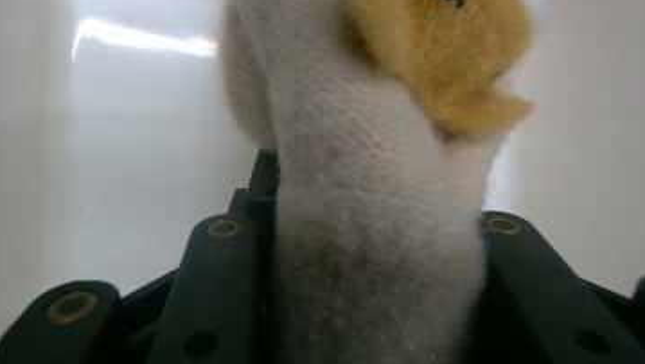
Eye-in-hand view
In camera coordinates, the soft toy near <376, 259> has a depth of 66 millimeters.
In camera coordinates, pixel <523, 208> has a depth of 185 millimeters.
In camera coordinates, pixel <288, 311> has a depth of 70 millimeters.
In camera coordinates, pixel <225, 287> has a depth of 63 millimeters.
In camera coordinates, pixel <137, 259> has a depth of 131 millimeters.
